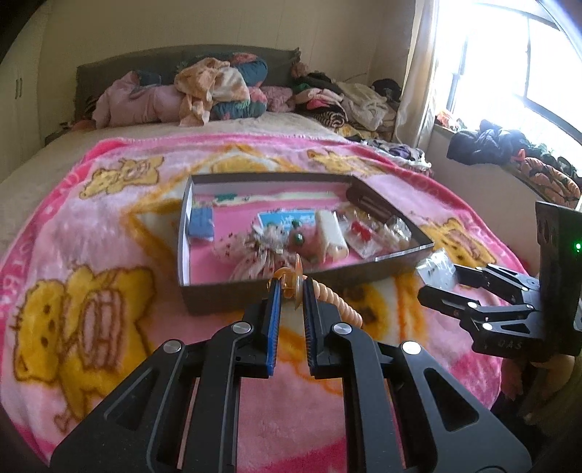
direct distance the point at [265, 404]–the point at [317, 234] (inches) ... 6.8
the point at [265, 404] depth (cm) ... 12.6
